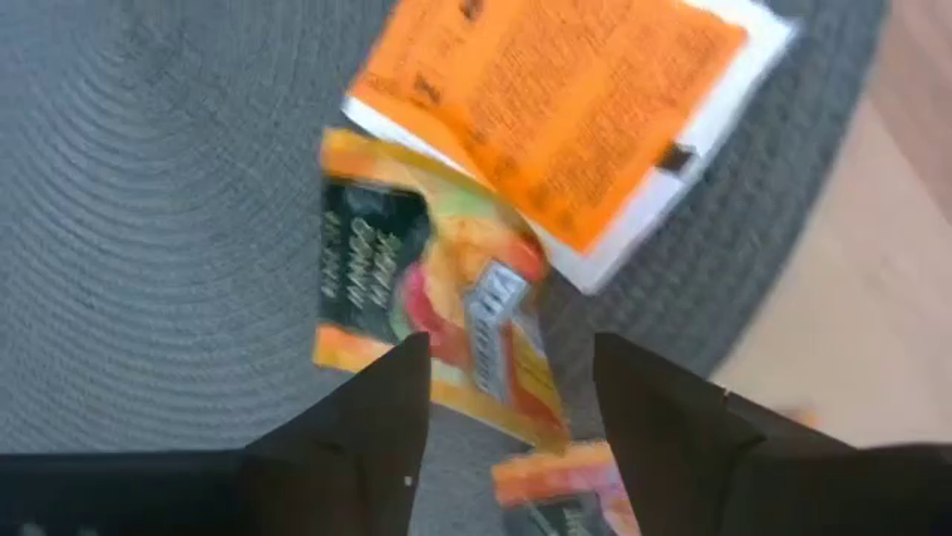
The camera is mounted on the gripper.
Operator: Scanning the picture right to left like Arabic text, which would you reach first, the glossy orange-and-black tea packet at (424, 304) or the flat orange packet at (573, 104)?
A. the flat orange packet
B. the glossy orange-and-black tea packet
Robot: A. the flat orange packet
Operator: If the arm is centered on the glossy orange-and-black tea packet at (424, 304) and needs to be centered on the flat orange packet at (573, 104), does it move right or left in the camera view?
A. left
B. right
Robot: B. right
